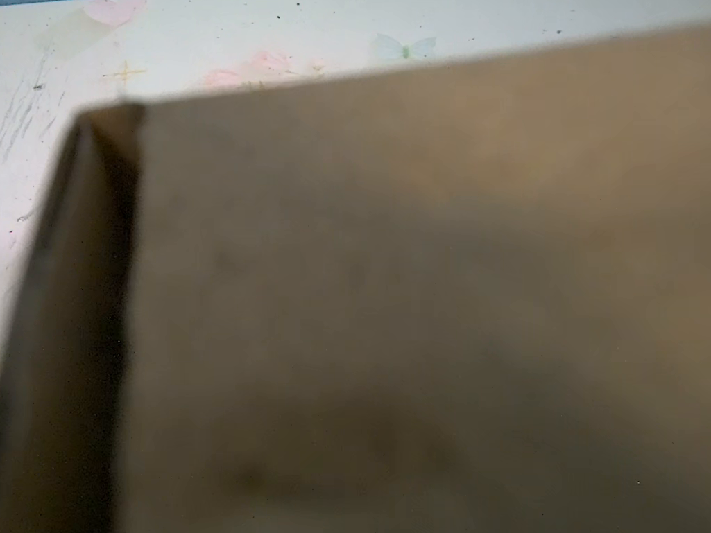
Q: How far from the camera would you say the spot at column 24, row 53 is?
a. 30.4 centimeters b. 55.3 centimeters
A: a. 30.4 centimeters
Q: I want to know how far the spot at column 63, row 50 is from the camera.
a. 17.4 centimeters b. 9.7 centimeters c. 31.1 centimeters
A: c. 31.1 centimeters
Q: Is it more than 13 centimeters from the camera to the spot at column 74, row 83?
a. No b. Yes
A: b. Yes
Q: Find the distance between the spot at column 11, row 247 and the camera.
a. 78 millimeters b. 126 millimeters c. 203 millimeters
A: c. 203 millimeters
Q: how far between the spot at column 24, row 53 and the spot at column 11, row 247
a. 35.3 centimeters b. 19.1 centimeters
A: b. 19.1 centimeters
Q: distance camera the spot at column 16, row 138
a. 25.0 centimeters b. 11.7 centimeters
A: a. 25.0 centimeters
